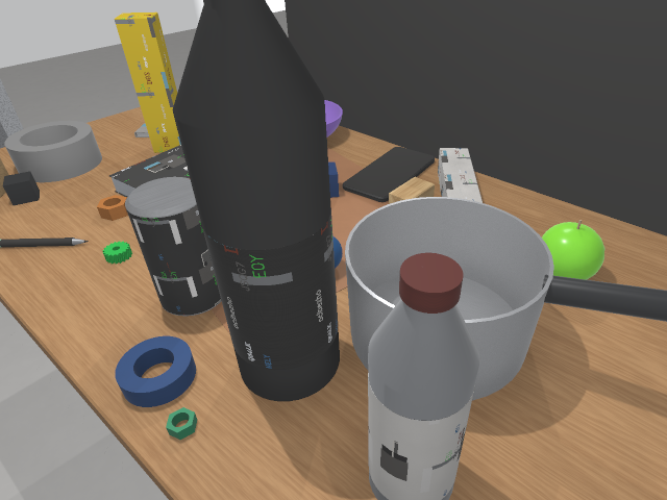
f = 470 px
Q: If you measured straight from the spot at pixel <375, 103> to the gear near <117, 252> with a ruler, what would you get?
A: Around 27.5 inches, point to point.
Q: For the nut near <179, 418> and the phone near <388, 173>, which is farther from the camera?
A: It would be the phone.
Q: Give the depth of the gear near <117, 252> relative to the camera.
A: I'd say 21.6 inches.
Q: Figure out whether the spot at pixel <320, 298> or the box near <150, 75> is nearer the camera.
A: The spot at pixel <320, 298> is the nearer one.
